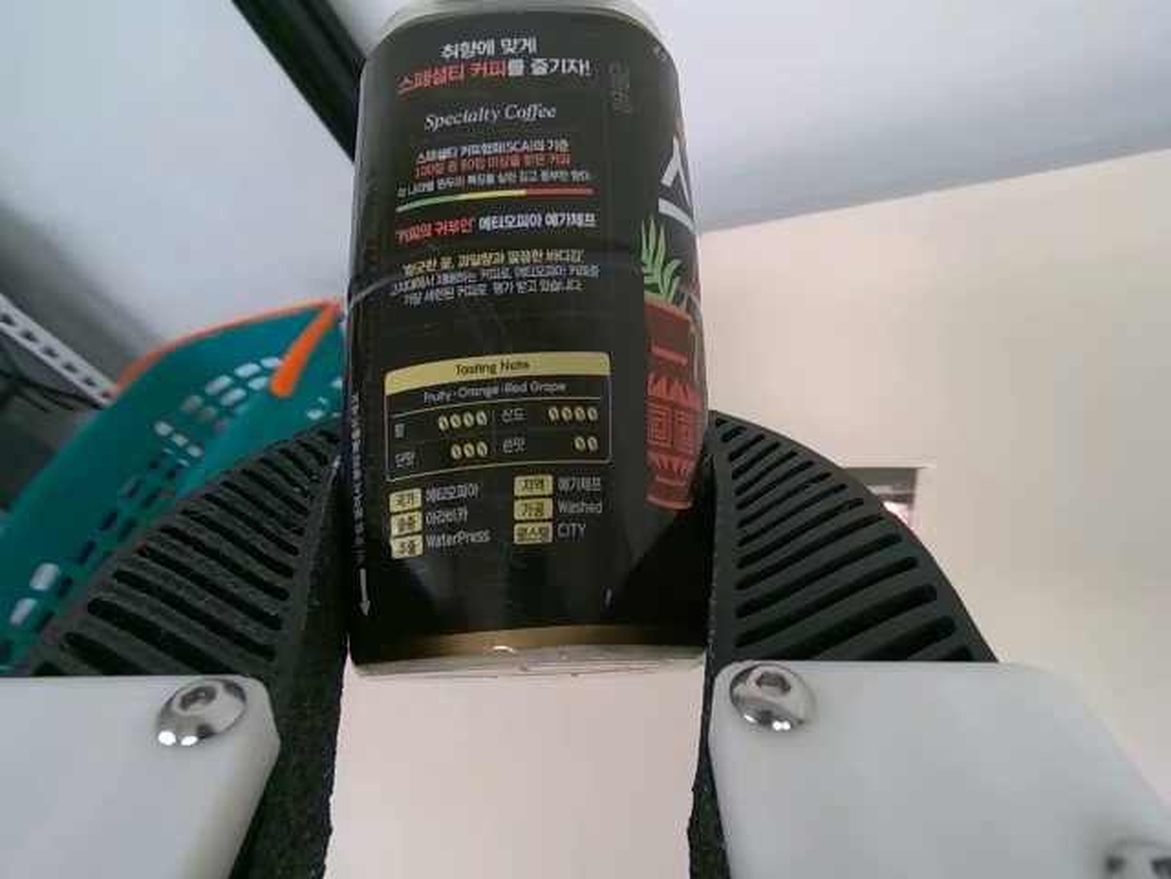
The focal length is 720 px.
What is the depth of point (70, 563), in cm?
60.0
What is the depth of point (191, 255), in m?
0.854
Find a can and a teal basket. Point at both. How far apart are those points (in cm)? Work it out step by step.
Can: at (526, 383), depth ~ 9.7 cm
Teal basket: at (233, 389), depth ~ 73.0 cm
Offset in the image plane ~ 35.6 cm
Depth offset = 73.0 - 9.7 = 63.3 cm
Total distance = sqrt(offset in the image plane**2 + depth offset**2) = sqrt(35.6**2 + 63.3**2) = 72.6 cm
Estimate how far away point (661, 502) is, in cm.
9.9
